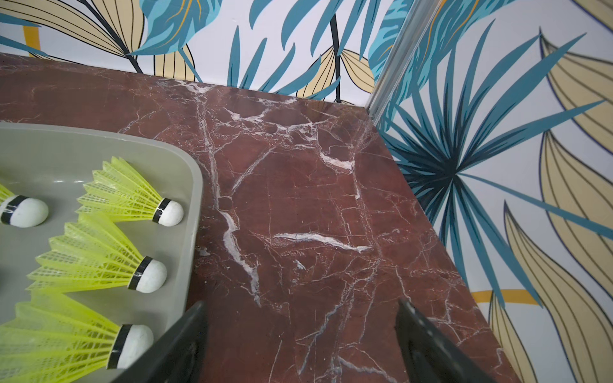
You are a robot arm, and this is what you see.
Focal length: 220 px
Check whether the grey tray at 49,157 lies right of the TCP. Nope.
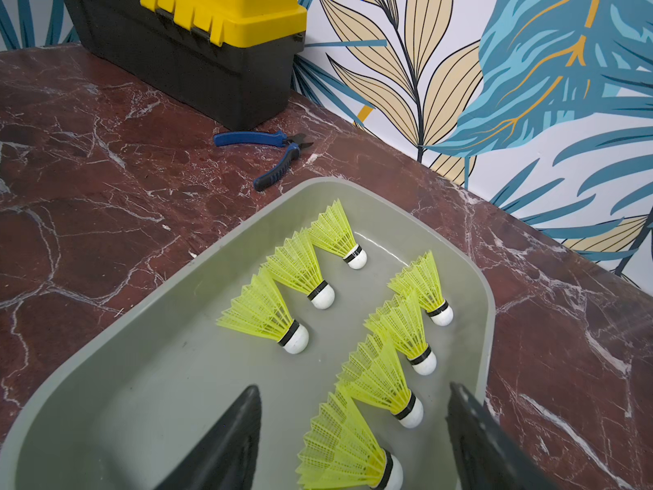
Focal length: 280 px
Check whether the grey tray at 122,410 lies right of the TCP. Nope.
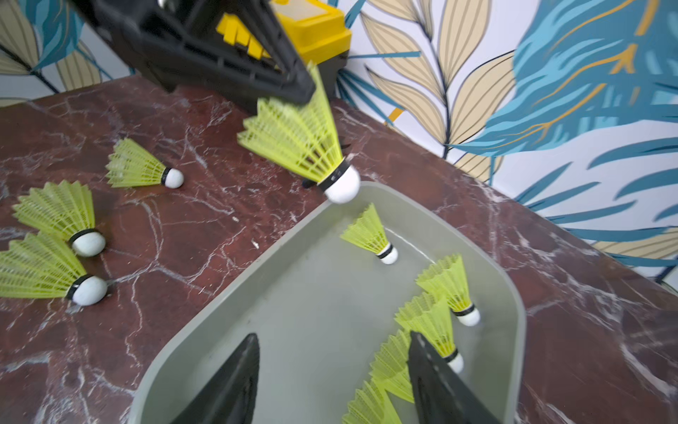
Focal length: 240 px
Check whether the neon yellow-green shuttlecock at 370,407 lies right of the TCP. Yep.
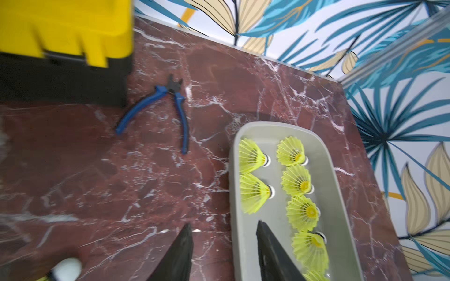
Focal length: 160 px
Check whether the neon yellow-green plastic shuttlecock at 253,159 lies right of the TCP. Yep.
